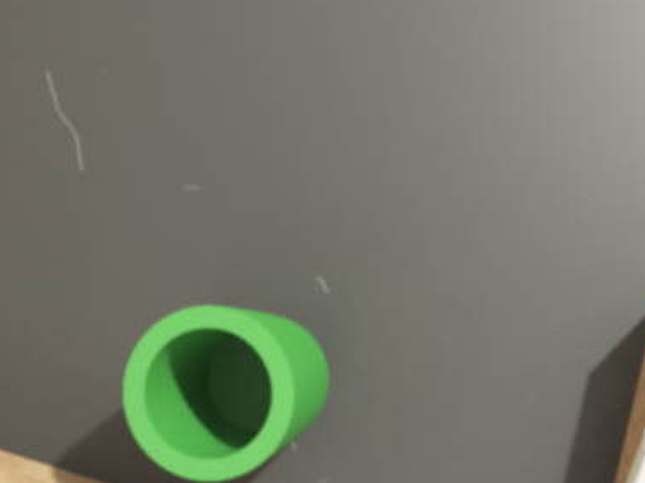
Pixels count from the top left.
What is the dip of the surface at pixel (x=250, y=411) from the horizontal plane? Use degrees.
0
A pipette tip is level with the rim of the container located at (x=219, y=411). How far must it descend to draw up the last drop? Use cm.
4.2
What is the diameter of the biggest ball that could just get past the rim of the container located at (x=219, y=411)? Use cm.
2.5
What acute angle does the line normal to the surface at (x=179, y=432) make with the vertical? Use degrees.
89
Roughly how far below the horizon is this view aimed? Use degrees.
80
